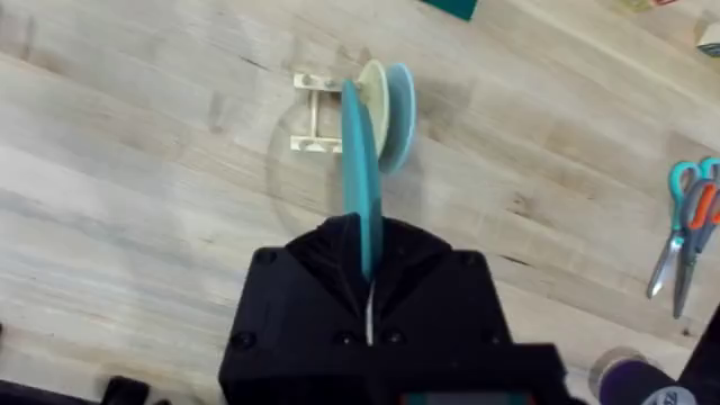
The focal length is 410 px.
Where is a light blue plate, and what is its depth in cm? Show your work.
Location: (401, 84)
Edge pixels: (395, 171), (403, 64)
Size in pixels = sqrt((403 - 395)^2 + (171 - 64)^2) = 107 px
Physical size ≈ 10.1 cm
Depth = focal length * physical size / size in pixels = 410 * 10.1 / 107 = 38.7 cm
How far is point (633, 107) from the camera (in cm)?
52.9
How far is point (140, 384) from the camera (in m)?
0.500
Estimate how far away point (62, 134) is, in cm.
43.7
